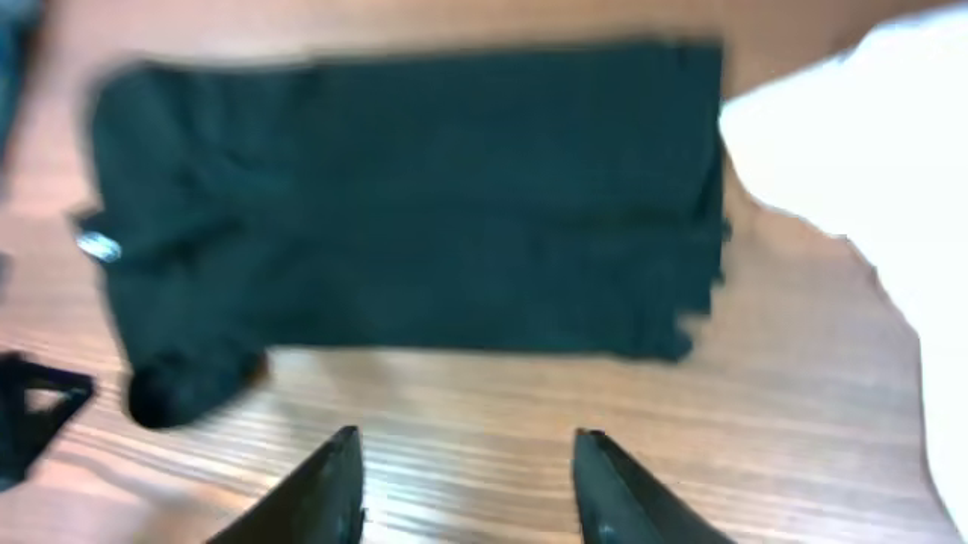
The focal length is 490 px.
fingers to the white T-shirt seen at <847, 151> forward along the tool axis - 10.3 in.
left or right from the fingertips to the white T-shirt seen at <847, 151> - Right.
